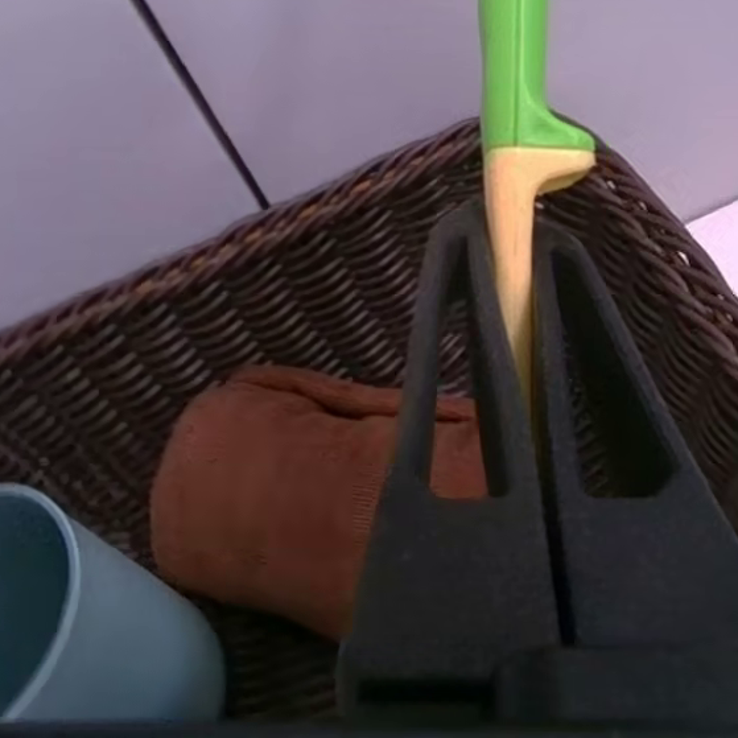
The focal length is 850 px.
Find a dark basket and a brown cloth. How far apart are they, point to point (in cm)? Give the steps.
Dark basket: pixel (46, 412), depth ≈ 31.8 cm
Brown cloth: pixel (275, 462), depth ≈ 27.5 cm
Offset in the image plane ≈ 9.4 cm
Depth offset = 31.8 − 27.5 = 4.3 cm
Total distance = √(offset in the image plane² + depth offset²) = √(9.4² + 4.3²) = 10.3 cm
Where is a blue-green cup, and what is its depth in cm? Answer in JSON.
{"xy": [5, 623], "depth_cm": 26.9}
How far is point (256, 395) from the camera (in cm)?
30.2
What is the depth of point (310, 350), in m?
0.334
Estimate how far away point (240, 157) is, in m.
0.289
